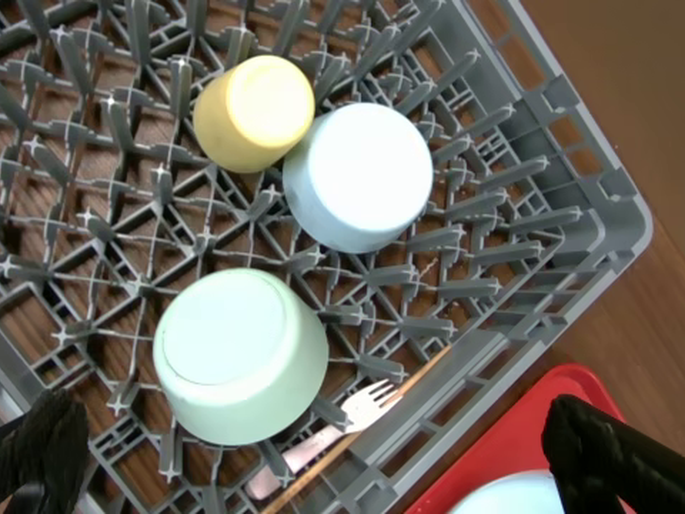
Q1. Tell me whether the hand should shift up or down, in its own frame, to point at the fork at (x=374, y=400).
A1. down

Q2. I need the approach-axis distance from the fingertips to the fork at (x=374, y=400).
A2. 19.4 cm

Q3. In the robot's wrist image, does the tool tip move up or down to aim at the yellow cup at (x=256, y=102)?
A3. up

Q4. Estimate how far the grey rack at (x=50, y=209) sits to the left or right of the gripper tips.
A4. 20.2 cm to the left

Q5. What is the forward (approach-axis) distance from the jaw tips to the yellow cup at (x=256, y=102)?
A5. 22.8 cm

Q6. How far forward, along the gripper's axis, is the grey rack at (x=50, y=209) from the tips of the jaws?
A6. 26.1 cm

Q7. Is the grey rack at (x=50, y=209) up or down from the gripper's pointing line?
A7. down

